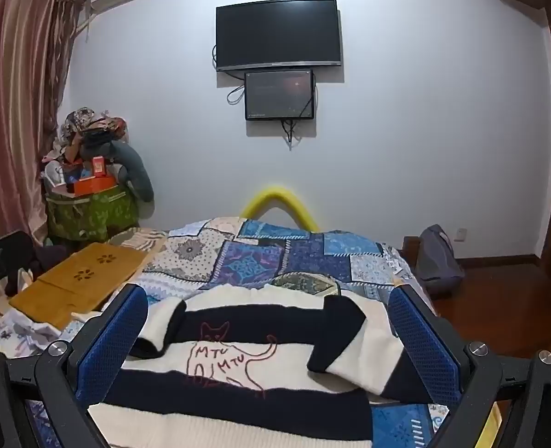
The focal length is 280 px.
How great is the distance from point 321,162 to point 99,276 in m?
1.320

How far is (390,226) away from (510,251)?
1120mm

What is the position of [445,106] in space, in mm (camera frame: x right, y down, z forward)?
(1058, -706, 1419)

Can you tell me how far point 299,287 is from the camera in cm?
63.4

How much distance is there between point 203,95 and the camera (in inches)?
63.22

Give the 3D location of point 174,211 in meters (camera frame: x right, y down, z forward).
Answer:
(-0.699, -0.085, 1.887)

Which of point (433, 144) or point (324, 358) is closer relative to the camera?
point (324, 358)

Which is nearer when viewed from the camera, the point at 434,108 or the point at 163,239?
the point at 163,239

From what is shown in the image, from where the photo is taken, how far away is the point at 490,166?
148.3 centimetres

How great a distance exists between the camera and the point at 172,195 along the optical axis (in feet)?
6.078

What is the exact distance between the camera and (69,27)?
1373 millimetres

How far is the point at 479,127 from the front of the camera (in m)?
1.416

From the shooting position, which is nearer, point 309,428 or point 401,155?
point 309,428

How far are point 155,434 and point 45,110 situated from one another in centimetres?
226.5

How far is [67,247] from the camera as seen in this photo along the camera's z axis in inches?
63.18

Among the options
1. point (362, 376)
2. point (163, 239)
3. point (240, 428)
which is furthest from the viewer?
point (163, 239)

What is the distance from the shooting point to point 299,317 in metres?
0.500

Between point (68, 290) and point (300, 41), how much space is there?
5.320ft

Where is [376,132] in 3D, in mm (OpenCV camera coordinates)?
(603, -530, 1544)

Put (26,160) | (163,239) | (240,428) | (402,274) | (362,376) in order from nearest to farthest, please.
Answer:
(240,428), (362,376), (402,274), (163,239), (26,160)

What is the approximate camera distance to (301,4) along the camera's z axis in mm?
1284

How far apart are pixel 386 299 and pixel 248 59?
4.730 ft

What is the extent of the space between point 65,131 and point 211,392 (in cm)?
204.2
